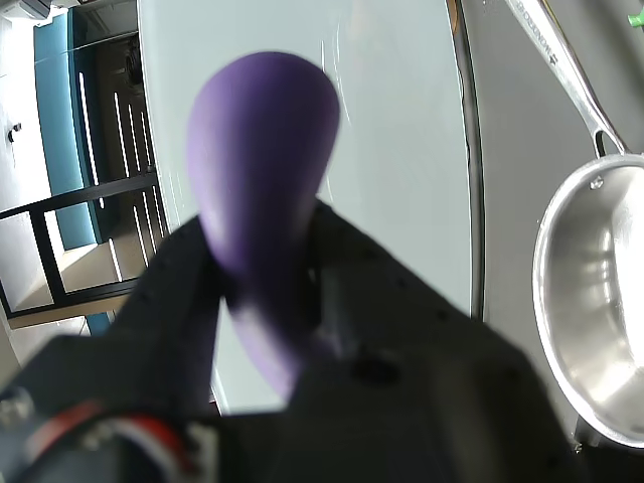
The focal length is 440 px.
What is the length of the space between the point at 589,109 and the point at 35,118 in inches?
146.42

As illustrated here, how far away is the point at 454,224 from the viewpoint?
547mm

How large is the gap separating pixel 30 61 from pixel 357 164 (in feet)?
11.76

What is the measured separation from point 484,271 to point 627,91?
355mm

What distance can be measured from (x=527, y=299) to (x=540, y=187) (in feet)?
0.47

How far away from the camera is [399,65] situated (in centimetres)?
47.6

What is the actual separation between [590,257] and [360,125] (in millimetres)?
294

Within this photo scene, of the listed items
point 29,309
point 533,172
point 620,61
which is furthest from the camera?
point 29,309

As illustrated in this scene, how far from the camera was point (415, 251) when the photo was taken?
0.54m

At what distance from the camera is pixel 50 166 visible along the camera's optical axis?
3008mm

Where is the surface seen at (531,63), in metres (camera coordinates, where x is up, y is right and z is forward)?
(0.193, 0.235, 0.379)

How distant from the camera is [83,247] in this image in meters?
3.33

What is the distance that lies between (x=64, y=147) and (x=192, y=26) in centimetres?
333.1

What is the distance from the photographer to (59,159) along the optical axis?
119.94 inches

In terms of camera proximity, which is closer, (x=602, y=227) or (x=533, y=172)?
(x=602, y=227)

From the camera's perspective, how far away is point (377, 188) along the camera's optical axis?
508 millimetres

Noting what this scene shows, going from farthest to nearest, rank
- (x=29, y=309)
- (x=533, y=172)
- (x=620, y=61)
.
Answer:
(x=29, y=309), (x=533, y=172), (x=620, y=61)

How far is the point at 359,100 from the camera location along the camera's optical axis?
476 mm

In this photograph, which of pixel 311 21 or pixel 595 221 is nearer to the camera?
pixel 595 221

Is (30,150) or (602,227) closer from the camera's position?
(602,227)

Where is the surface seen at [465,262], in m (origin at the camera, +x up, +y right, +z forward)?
(-0.024, 0.209, 0.565)

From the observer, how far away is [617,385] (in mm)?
277

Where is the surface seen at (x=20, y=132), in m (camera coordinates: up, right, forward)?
(0.914, -2.376, 2.743)
